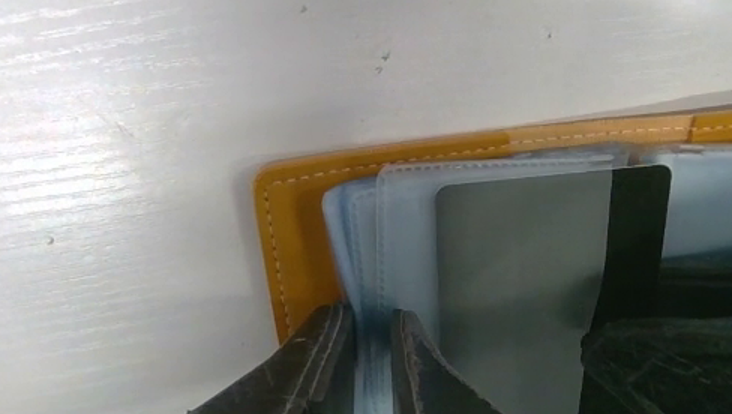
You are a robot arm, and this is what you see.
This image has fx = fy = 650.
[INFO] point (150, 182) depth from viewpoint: 5 in
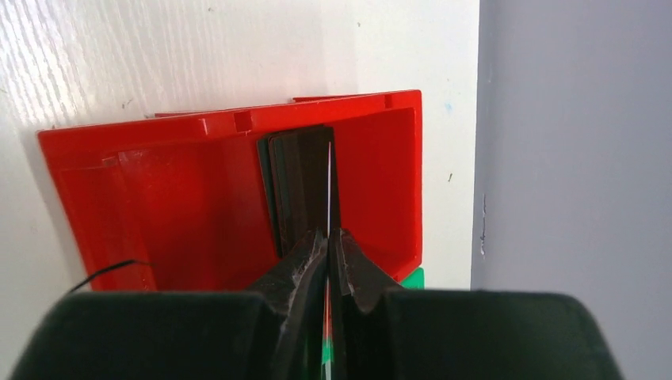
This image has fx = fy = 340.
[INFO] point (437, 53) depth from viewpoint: 14 in
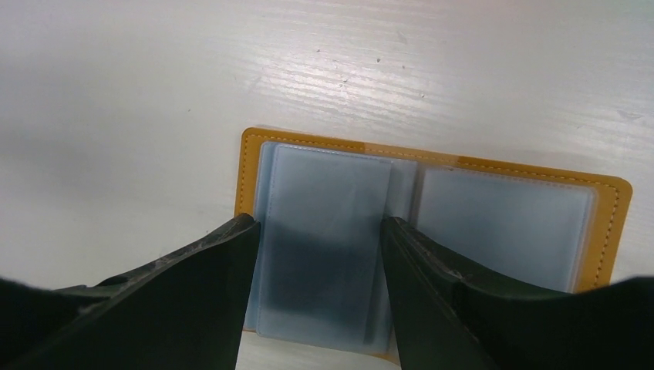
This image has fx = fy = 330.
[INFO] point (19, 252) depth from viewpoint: 8 in
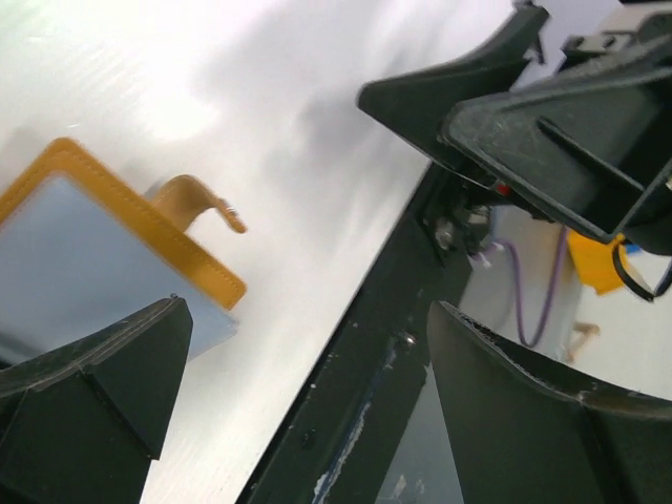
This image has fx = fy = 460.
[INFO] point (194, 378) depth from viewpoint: 9 in
